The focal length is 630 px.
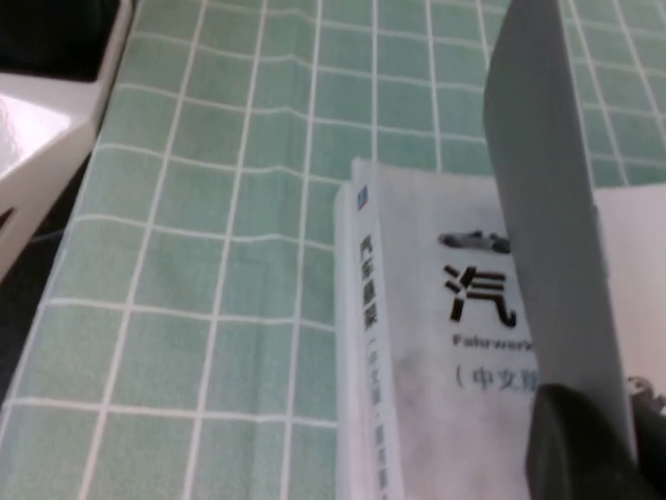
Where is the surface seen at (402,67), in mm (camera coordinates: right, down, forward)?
(53, -132, 437)

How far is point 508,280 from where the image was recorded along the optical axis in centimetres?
23.9

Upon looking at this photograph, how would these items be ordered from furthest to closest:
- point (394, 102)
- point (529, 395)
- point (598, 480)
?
point (394, 102), point (529, 395), point (598, 480)

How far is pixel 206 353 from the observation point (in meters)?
0.29

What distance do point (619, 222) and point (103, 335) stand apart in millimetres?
236

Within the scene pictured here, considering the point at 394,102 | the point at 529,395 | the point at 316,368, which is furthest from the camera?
the point at 394,102

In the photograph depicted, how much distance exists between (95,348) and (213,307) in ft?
0.18

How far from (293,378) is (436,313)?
0.09 m

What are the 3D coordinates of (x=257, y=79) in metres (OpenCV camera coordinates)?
(-0.043, -0.114, 0.406)

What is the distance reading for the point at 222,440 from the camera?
0.27 meters

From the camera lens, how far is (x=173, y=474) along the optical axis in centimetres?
26.1

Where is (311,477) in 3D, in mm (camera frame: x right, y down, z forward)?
(-6, 94, 268)

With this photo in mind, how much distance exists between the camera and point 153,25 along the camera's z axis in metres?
0.42

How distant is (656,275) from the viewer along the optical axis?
0.853 ft

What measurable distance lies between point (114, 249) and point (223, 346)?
0.249 ft

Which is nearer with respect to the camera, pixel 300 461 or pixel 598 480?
pixel 598 480

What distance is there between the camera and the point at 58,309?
0.955 ft

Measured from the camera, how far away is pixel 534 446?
11.4 cm

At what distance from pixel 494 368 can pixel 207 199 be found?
0.19 meters

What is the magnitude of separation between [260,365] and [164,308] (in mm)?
54

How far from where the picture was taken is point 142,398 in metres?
0.28

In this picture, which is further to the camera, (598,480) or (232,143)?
(232,143)

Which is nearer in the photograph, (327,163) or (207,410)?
(207,410)
